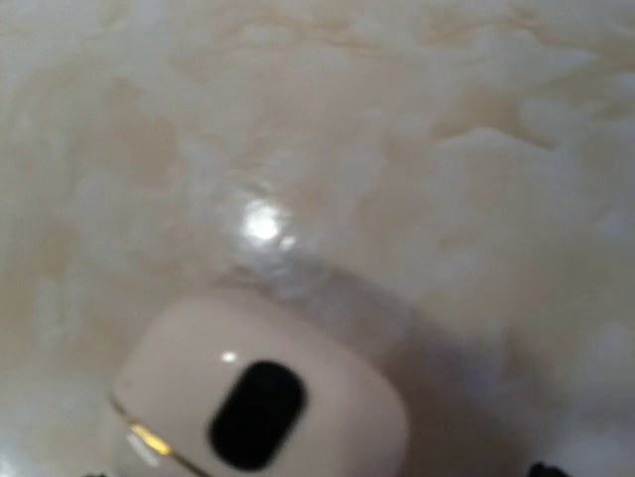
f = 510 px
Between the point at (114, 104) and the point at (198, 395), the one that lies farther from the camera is the point at (114, 104).
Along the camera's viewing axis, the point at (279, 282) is 10.6 centimeters out.
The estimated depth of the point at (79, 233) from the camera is 11.2 centimeters.
